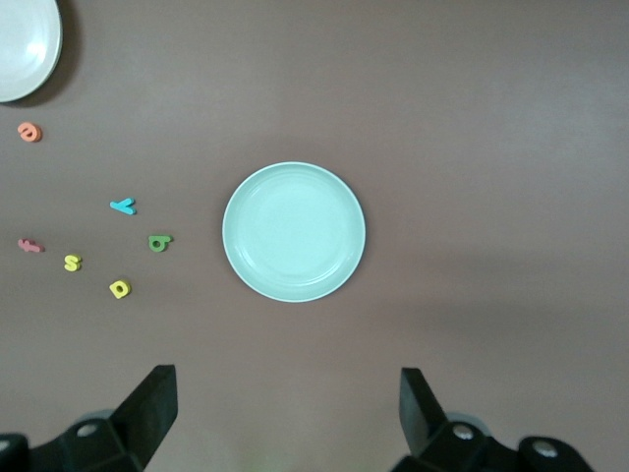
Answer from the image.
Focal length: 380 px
Tell me the distance between the camera and the green plate @ column 295, row 232. around 547 millimeters
Tell me the distance between the camera and point column 123, row 84. around 520 millimeters
Tell me the distance between the camera and point column 153, row 383. around 131 millimeters
Tell me the distance between the camera and point column 69, row 195. around 556 millimeters
Tell me the distance between the camera and point column 91, row 430. around 104 millimeters
